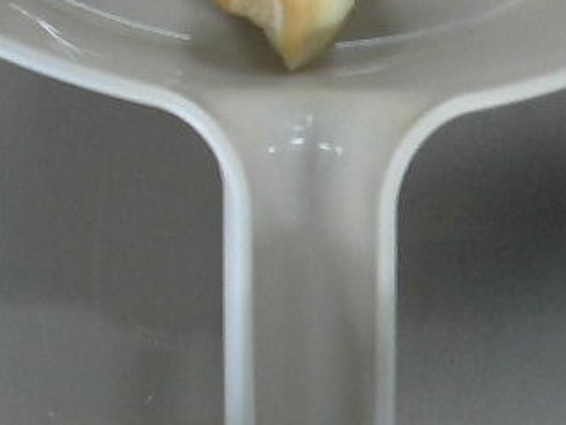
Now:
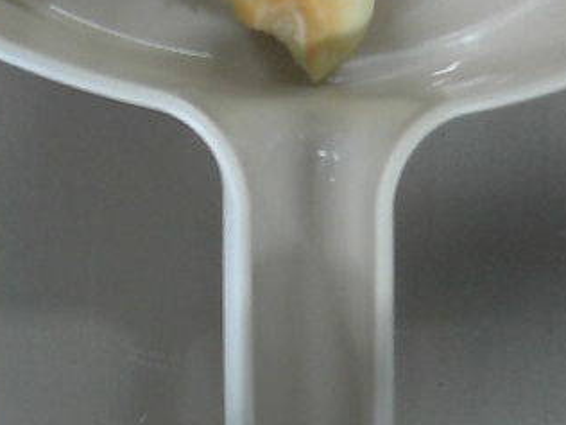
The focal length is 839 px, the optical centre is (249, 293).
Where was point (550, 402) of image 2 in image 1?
[562, 379]
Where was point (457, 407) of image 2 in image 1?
[467, 385]
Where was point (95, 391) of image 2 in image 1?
[100, 372]
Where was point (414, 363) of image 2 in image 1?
[424, 340]
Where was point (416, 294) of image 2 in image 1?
[426, 271]
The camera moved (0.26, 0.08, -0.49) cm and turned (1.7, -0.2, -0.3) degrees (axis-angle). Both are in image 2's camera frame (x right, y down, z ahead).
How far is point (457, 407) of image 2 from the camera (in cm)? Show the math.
In image 1: (467, 385)
Lens distortion: small
Without the rotation = (467, 385) rotated by (-1.7, 0.2, 0.3) degrees = (470, 412)
Disparity in x = 470 - 457 = 13 px
Pixels from centre = 470 - 249 = 221 px
Depth = (focal length * move right - pixels from centre * move ahead) / disparity = (839 * 0.26 - 221 * (-0.49)) / 13 = (218.14 - (-108.29)) / 13 = 326.43 / 13 = 25.1 cm
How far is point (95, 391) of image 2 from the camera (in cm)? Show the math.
In image 1: (100, 372)
Lens distortion: small
Without the rotation = (100, 372) rotated by (-1.7, 0.2, 0.3) degrees = (102, 396)
Disparity in x = 102 - 95 = 7 px, too small to triangulate
Estimated depth: about 23.5 cm
